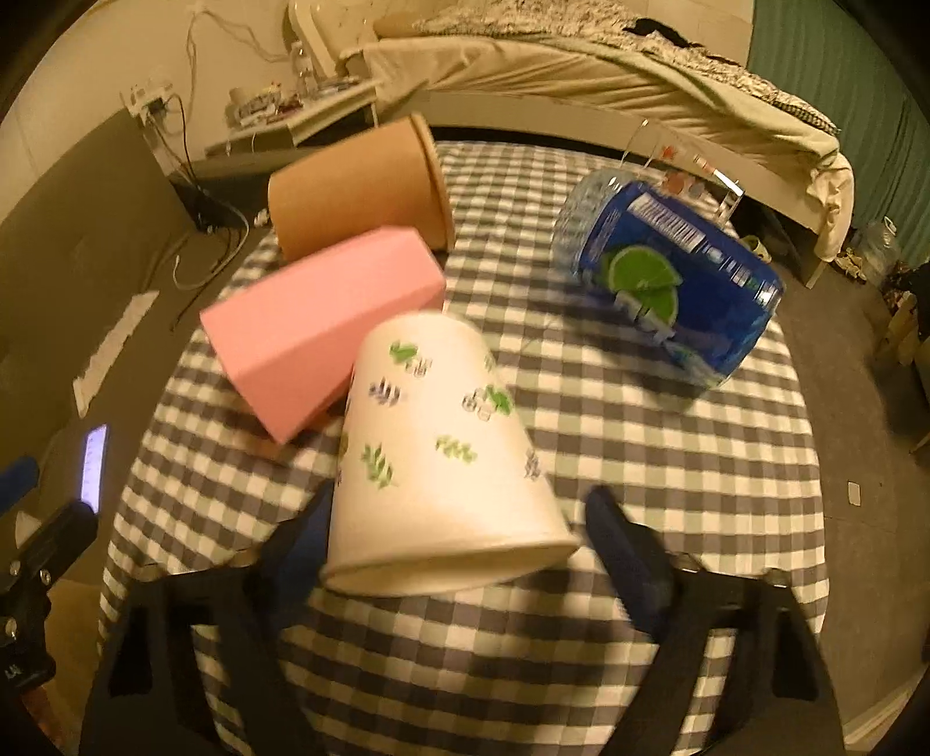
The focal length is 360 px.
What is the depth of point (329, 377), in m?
0.129
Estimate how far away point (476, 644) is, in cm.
10.7
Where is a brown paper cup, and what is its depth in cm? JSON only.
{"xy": [382, 177], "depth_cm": 14.5}
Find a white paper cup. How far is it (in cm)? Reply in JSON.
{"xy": [443, 499], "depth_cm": 7.3}
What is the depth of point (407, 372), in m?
0.100
